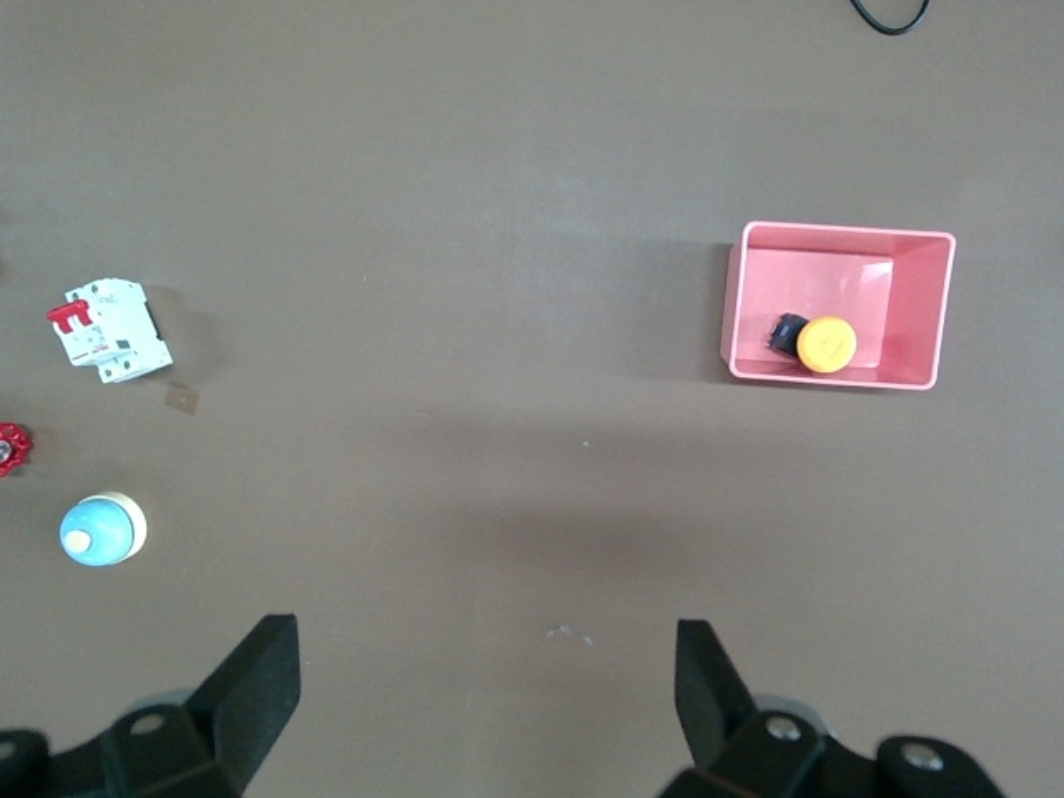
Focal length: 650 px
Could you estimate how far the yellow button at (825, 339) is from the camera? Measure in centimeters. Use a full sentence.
The yellow button at (825, 339) sits 43.8 cm from the camera.

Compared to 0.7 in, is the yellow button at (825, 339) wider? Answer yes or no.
yes

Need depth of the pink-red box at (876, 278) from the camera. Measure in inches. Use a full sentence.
The distance from the camera to the pink-red box at (876, 278) is 19.9 in.

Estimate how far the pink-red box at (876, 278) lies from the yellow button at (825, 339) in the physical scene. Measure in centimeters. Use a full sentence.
The straight-line distance between the yellow button at (825, 339) and the pink-red box at (876, 278) is 11.2 cm.

